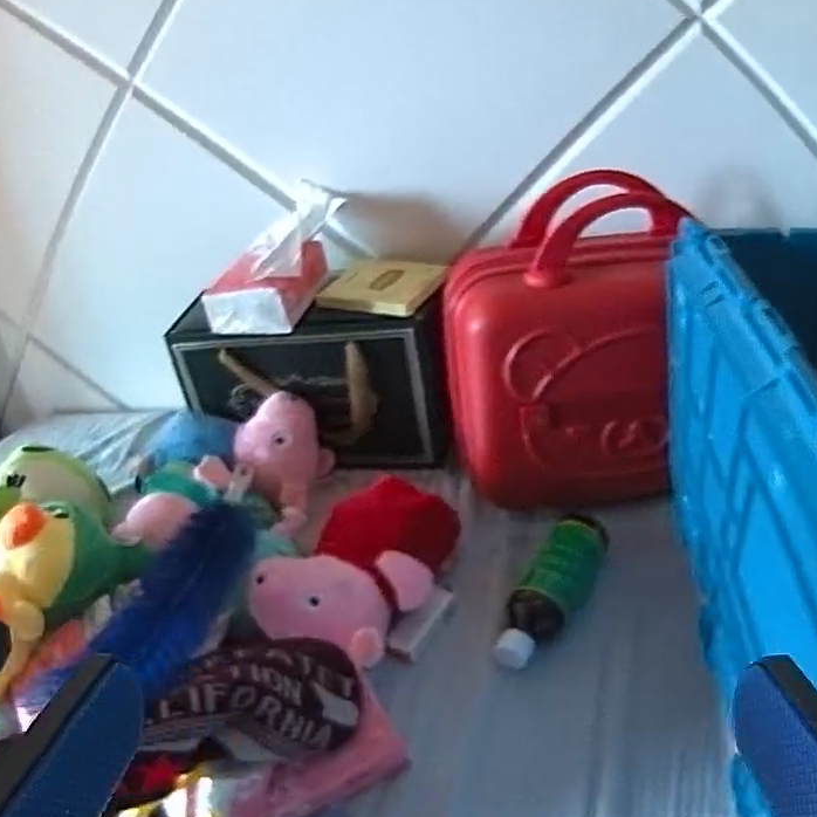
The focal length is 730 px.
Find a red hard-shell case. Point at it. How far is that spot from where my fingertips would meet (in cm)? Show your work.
Where the fingertips would meet: pixel (447, 647), depth: about 12.9 cm
Red hard-shell case: pixel (554, 318), depth: about 56.6 cm
Forward = object depth - fingertip depth = 56.6 - 12.9 = 43.7 cm
Right of the fingertips: about 8.8 cm
Down from the fingertips: about -13.9 cm
Straight-line distance = sqrt(forward^2 + right^2 + down^2) = sqrt(43.7^2 + 8.8^2 + (-13.9)^2) = 46.7 cm
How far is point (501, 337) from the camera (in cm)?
57.7
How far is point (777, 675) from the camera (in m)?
0.098
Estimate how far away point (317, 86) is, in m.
0.666
